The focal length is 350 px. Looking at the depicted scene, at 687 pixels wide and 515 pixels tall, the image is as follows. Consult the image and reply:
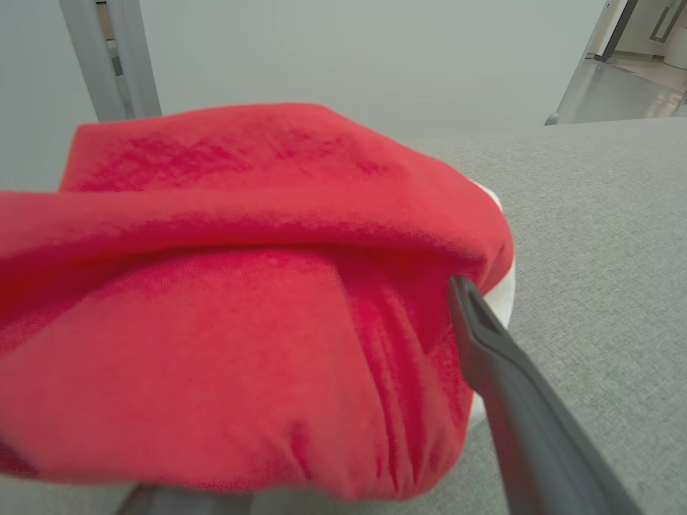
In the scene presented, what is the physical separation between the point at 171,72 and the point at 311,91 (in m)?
0.195

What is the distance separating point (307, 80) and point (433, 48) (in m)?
0.233

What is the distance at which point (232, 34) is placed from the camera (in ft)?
1.473

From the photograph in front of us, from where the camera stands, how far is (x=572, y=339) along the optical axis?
0.499 feet

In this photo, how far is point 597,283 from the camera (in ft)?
0.591

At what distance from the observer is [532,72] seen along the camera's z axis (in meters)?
0.719

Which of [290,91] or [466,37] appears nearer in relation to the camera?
[290,91]

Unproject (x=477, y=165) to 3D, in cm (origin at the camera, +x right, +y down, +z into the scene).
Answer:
(10.4, -7.1, 26.3)

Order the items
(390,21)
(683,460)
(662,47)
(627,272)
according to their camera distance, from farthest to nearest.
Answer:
(662,47) → (390,21) → (627,272) → (683,460)

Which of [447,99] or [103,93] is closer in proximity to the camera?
[103,93]

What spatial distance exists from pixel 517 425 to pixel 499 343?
0.066ft

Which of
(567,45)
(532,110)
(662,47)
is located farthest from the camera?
(662,47)

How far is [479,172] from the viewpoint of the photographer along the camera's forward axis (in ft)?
0.838

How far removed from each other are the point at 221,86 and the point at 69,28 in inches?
6.68

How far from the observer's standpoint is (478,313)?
0.292 feet

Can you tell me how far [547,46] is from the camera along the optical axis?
69.1 cm

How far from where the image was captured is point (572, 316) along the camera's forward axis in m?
0.162

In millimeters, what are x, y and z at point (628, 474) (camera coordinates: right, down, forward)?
(96, 73, 108)

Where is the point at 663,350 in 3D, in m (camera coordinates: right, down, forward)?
(0.150, 0.044, 0.150)

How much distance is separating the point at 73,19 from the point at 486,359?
0.526 m

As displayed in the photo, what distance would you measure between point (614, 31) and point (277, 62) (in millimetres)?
3312

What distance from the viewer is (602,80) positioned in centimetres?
221.5

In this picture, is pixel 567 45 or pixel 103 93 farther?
pixel 567 45
